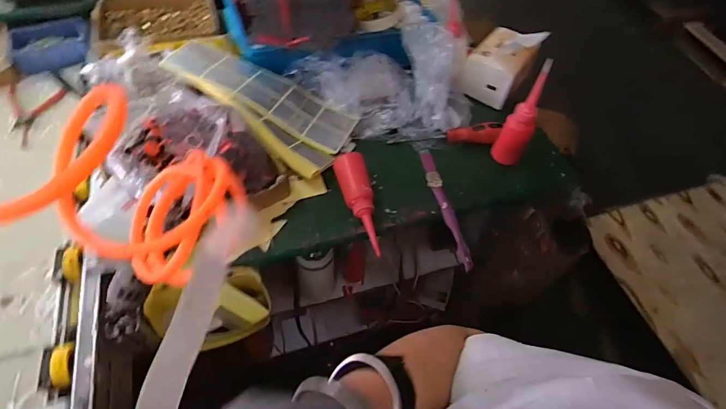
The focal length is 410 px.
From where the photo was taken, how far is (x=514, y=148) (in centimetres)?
65.6

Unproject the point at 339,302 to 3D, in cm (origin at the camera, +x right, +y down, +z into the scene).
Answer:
(-6.7, 27.8, 116.1)

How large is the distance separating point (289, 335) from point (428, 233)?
1.612 ft

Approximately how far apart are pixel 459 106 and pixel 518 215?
0.247m

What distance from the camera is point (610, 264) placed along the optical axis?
1.429 m

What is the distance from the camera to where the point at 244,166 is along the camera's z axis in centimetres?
54.8

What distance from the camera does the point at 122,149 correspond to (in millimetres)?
503

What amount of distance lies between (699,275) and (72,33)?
2190 millimetres

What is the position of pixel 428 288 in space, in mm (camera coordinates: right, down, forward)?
(189, 244, 1183)

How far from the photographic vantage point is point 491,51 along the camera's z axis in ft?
2.317

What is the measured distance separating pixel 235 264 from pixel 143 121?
221 mm

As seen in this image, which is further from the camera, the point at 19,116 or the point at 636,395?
the point at 19,116

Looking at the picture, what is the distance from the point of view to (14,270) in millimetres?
612

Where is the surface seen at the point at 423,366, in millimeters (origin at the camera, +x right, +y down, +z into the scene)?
(48, 129, 327)

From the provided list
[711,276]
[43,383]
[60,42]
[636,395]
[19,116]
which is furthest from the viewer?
[711,276]

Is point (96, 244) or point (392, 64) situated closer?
point (96, 244)

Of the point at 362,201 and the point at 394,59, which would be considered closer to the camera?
the point at 362,201

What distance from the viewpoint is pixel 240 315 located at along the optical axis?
607mm

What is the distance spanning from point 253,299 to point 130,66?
1.463ft

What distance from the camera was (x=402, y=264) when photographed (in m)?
0.972

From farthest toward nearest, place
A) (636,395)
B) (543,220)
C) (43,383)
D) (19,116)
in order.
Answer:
(543,220) → (19,116) → (43,383) → (636,395)

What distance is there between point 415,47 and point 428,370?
1.787ft

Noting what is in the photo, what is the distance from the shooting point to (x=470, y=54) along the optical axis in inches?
29.11
